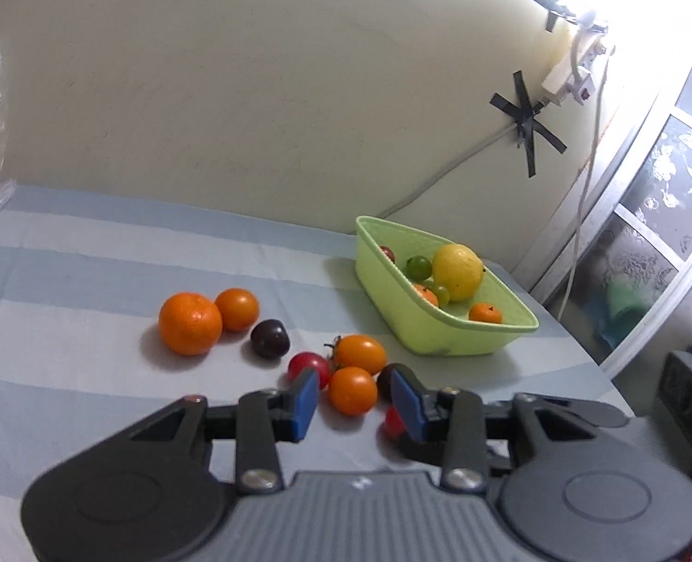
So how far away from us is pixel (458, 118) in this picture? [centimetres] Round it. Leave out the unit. 41
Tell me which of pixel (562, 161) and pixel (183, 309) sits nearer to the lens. pixel (183, 309)
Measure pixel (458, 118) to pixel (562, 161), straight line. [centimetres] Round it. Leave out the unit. 30
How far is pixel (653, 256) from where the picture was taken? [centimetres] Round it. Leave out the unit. 48
